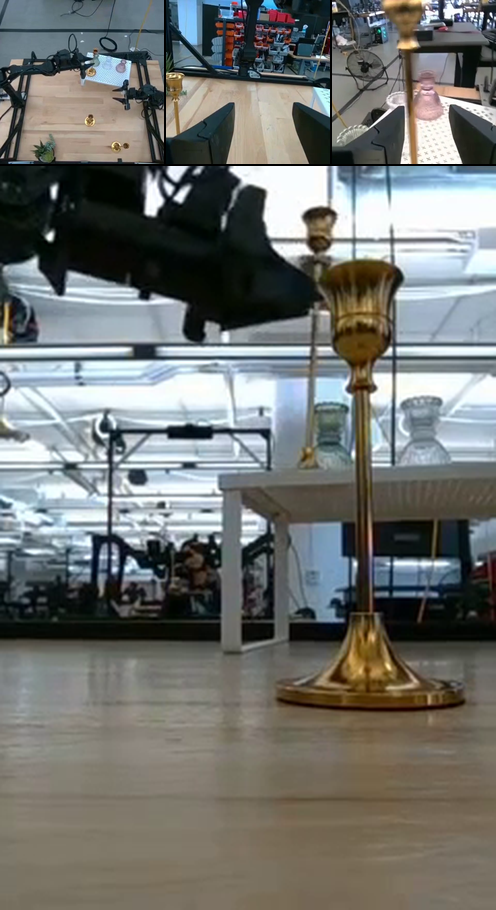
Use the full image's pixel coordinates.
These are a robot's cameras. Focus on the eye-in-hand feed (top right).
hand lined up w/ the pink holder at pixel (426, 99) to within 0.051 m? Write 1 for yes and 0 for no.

0

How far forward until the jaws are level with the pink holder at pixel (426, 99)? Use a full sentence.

For the fingertips to be even with the pink holder at pixel (426, 99), the arm must advance 0.199 m.

